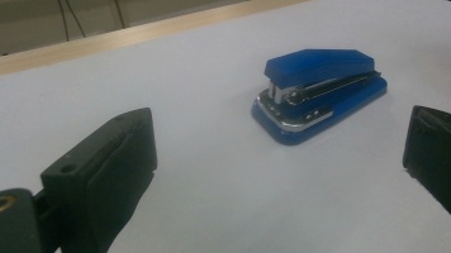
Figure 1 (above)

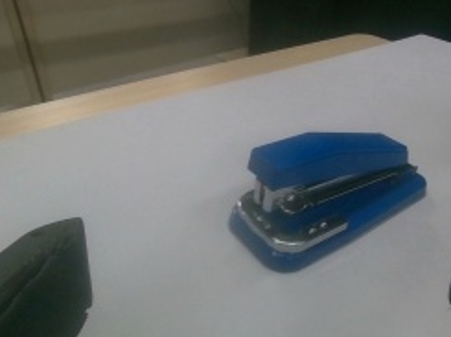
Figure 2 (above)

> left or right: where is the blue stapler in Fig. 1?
right
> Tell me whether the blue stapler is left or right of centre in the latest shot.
right
